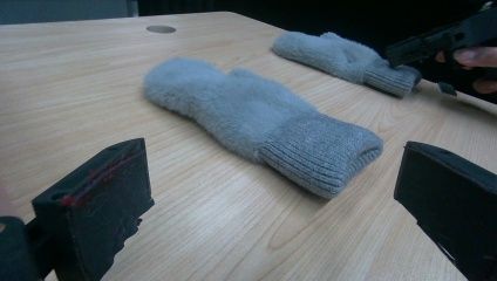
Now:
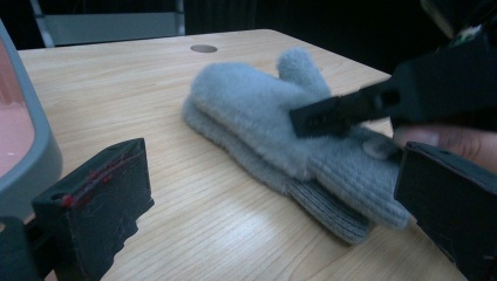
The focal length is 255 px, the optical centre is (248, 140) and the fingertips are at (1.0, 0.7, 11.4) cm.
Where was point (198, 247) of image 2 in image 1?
[169, 222]
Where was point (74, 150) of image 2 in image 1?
[14, 133]
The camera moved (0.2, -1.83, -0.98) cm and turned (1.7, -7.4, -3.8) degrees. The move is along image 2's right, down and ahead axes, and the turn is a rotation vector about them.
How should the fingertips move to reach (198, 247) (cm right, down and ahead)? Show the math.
Match in image 1: (169, 222)
Lens distortion: small
Corrected for the turn = (169, 222) rotated by (-1.7, 7.4, 3.8) degrees = (198, 223)
Disparity in y = 223 − 247 = -24 px
Pixels from centre = 223 − 140 = 83 px
Depth = (focal length × move down − pixels from centre × move ahead) / disparity = (255 × (-1.83) − 83 × (-0.98)) / (-24) = (-466.65 − (-81.34)) / (-24) = -385.31 / (-24) = 16.1 cm
Right of the camera = (x − centre x) × depth / focal length = (198 − 248) × 16.1 / 255 = -3.2 cm
Down from the camera = (y − centre y) × depth / focal length = (247 − 140) × 16.1 / 255 = 6.8 cm
From the fingertips = (right, down, depth) − fingertips = (-3.2, 6.8, 16.1) − (1.0, 0.7, 11.4) = (-4.2, 6.1, 4.7) cm
Would the fingertips close on that exact spot? no
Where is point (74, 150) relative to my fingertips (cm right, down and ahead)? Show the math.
Match in image 1: (14, 133)
Lens distortion: small
Corrected for the turn = (14, 133) rotated by (-1.7, 7.4, 3.8) degrees = (69, 128)
Disparity in y = 128 − 150 = -22 px
Pixels from centre = 128 − 140 = -12 px
Depth = (focal length × move down − pixels from centre × move ahead) / disparity = (255 × (-1.83) − (-12) × (-0.98)) / (-22) = (-466.65 − 11.76) / (-22) = -478.41 / (-22) = 21.7 cm
Right of the camera = (x − centre x) × depth / focal length = (74 − 248) × 21.7 / 255 = -14.8 cm
Down from the camera = (y − centre y) × depth / focal length = (150 − 140) × 21.7 / 255 = 0.9 cm
From the fingertips = (right, down, depth) − fingertips = (-14.8, 0.9, 21.7) − (1.0, 0.7, 11.4) = (-15.8, 0.2, 10.3) cm
Would the fingertips close on that exact spot? no
